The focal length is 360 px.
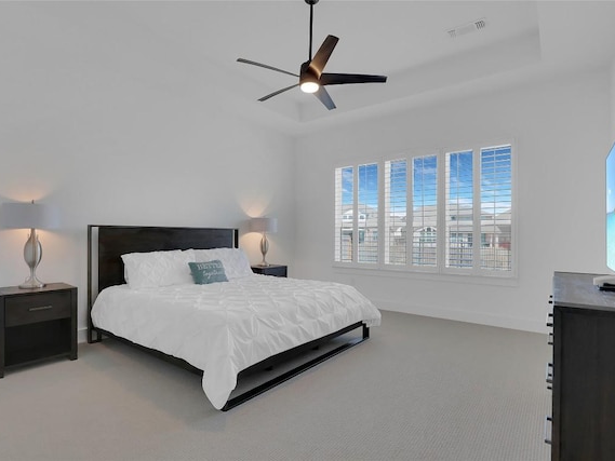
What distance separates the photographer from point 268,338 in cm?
270

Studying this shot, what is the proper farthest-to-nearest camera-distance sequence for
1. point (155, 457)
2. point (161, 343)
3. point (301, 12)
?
point (301, 12) → point (161, 343) → point (155, 457)

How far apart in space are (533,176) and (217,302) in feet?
12.8

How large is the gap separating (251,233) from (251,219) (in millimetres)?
369

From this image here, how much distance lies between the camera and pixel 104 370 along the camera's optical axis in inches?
117

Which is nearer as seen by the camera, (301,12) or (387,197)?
(301,12)

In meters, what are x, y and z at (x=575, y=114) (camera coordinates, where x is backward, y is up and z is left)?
(-4.12, 1.29, -2.99)

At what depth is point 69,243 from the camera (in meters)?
3.65

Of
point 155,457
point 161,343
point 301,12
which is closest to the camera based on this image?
point 155,457

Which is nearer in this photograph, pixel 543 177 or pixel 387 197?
pixel 543 177

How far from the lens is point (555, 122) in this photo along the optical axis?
4242 mm

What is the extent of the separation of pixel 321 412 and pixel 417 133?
417cm

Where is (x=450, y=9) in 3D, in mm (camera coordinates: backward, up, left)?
(-3440, 2095, -1342)

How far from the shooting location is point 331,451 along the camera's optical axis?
6.43 feet

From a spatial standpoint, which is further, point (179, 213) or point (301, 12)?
point (179, 213)

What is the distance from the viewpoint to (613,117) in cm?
373

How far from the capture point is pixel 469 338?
4062 millimetres

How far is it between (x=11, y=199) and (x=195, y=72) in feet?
7.75

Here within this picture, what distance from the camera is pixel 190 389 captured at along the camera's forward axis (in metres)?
2.67

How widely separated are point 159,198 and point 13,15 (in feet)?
7.10

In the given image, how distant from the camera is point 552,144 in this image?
425cm

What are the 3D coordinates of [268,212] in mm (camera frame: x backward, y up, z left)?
(-6112, 317, 673)

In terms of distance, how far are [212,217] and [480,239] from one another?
3652mm
